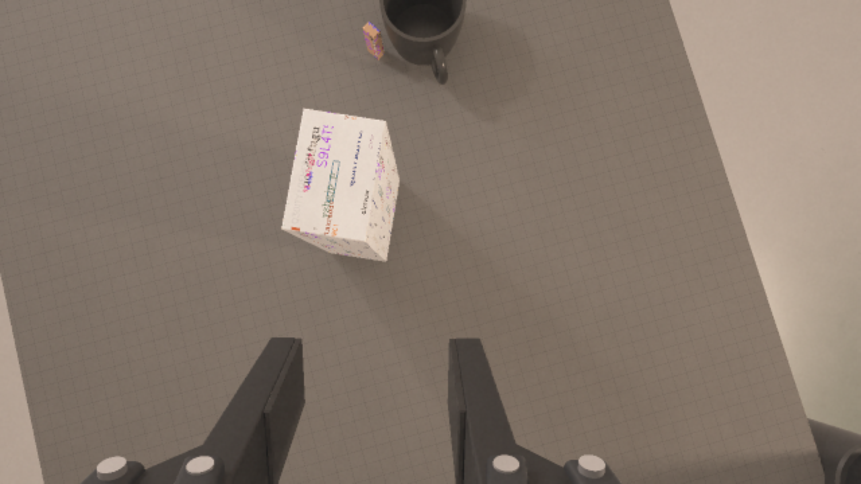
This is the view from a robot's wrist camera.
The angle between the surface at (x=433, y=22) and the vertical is 90°.
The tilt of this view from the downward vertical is 6°.
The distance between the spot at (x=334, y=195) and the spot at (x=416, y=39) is 24 centimeters.
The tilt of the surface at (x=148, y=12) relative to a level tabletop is 0°.
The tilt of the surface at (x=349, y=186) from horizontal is 0°.
